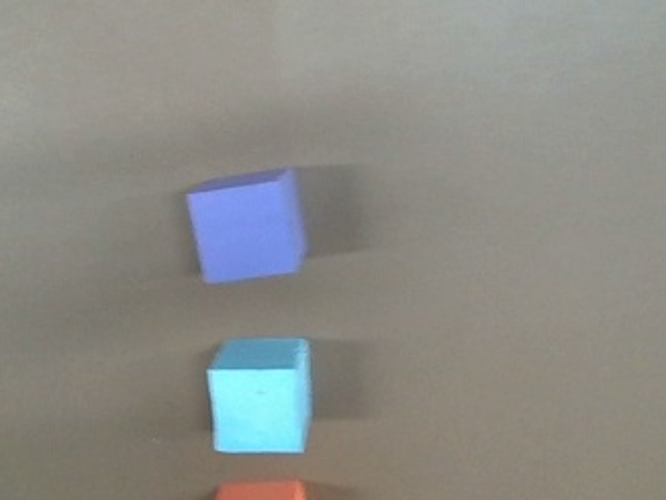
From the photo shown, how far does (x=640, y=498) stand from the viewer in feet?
1.938

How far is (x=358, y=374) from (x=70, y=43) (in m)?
0.312

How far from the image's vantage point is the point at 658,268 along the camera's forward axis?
0.545m

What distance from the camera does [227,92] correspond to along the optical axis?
21.22 inches

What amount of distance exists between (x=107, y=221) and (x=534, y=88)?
0.313 metres

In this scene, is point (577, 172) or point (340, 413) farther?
point (340, 413)

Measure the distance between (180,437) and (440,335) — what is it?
0.709 ft

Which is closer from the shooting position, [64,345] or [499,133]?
[499,133]

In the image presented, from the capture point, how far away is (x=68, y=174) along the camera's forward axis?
0.564 metres

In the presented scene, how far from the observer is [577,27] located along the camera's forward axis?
50.8cm

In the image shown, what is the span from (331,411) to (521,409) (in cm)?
13.9

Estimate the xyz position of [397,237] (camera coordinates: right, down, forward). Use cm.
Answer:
(4.5, -0.9, 55.6)

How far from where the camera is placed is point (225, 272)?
50.8 centimetres

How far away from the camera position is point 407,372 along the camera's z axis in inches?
22.90

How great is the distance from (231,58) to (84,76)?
0.106m

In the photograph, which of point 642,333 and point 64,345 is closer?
point 642,333

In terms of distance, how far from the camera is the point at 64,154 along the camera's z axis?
0.561 m

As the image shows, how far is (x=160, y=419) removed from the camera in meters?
0.610

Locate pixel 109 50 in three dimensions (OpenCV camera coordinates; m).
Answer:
(-0.155, -0.138, 0.538)

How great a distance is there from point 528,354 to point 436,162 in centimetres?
15.3

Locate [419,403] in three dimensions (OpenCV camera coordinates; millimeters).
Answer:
(63, 113, 587)
